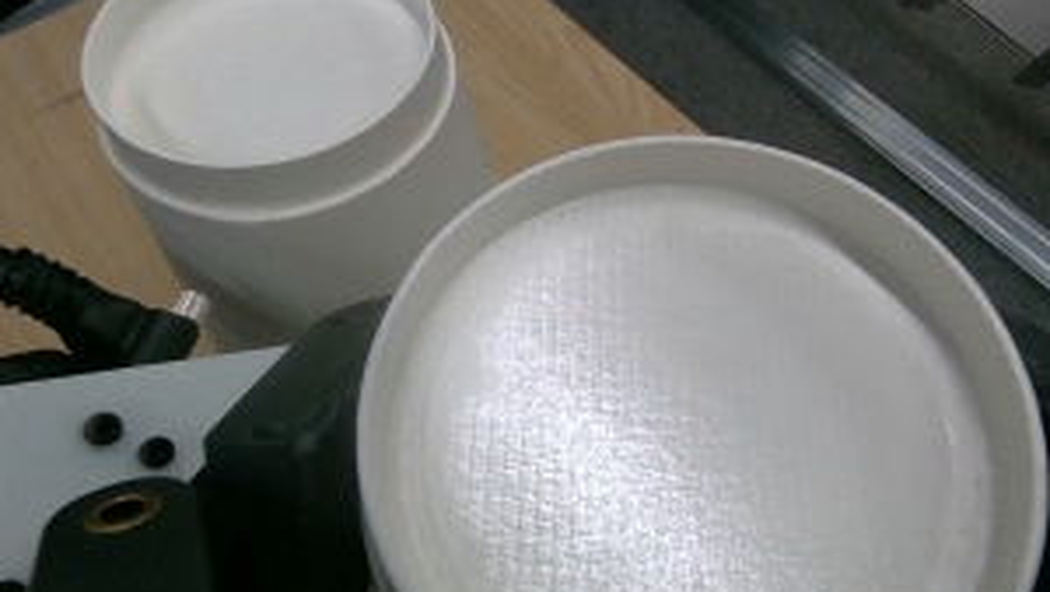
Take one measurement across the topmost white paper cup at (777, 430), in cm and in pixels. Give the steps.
Real size: about 6.3 cm
Endpoints: (362, 430), (1041, 430)
Apparent size = 1041 - 362 = 679 px
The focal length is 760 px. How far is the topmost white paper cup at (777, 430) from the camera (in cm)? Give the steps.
Distance = focal length * real size / apparent size = 760 * 6.3 / 679 = 7.1 cm
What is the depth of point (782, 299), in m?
0.082
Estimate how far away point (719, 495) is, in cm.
7.3
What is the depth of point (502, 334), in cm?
7.9
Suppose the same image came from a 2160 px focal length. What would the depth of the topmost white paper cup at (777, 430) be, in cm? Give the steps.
Distance = focal length * real size / apparent size = 2160 * 6.3 / 679 = 20.0 cm
